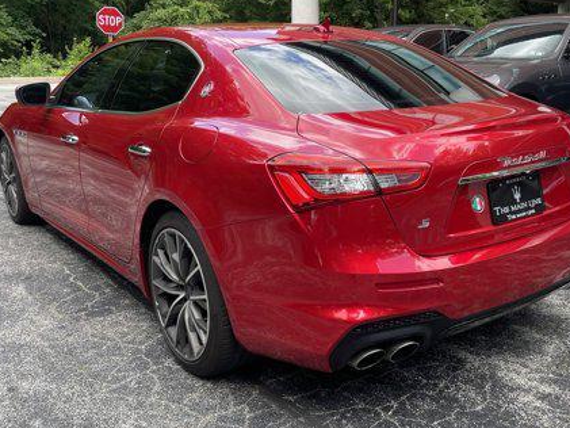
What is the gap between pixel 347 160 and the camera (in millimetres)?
2252

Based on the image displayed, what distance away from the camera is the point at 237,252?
2.52 m

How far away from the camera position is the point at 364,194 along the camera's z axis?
224 cm

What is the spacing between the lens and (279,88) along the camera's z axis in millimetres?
2780

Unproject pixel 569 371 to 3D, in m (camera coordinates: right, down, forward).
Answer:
(1.26, 0.70, 2.84)

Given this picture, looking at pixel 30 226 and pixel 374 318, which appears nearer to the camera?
pixel 374 318

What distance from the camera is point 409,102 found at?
2827 millimetres

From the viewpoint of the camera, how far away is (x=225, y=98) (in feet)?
9.32

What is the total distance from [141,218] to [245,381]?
0.91 metres

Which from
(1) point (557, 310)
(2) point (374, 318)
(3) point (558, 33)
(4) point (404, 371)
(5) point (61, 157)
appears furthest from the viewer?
(3) point (558, 33)

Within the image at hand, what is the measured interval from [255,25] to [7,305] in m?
2.09

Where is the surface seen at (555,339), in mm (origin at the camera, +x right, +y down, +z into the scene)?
(1332, 617, 3149)

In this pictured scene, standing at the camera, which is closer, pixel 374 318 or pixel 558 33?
pixel 374 318

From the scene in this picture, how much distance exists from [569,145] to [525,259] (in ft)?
1.99

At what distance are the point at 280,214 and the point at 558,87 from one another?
631cm

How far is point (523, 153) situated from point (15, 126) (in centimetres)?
388

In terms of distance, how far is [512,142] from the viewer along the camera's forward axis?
8.24ft

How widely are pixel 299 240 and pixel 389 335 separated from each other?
1.50 ft

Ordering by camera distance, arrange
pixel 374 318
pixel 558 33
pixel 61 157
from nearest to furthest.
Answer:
pixel 374 318
pixel 61 157
pixel 558 33

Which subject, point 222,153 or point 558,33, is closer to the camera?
point 222,153

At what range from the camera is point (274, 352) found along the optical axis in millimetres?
2543

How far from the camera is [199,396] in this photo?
9.19 feet

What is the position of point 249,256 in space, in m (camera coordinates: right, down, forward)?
(-0.13, 0.16, 2.48)
